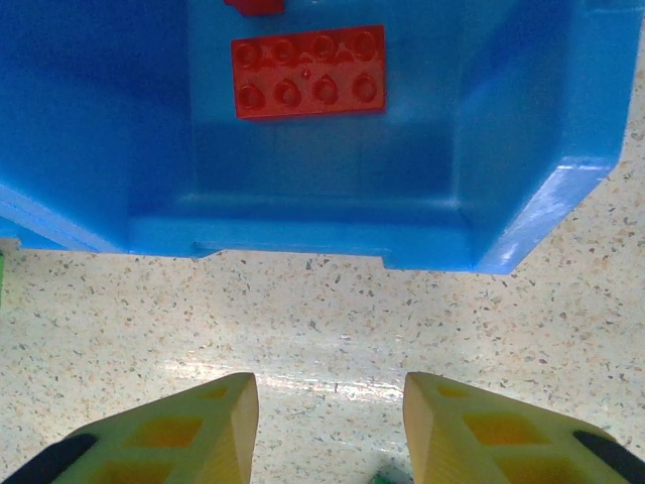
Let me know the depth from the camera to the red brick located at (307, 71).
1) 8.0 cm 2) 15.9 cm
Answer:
2
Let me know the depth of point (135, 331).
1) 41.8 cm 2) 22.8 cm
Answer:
2
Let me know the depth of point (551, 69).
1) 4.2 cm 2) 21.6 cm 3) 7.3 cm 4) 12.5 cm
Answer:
3
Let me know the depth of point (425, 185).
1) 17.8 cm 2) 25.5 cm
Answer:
1
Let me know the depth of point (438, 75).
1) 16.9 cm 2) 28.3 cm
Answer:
1
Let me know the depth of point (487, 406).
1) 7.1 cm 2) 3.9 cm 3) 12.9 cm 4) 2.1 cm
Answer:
1
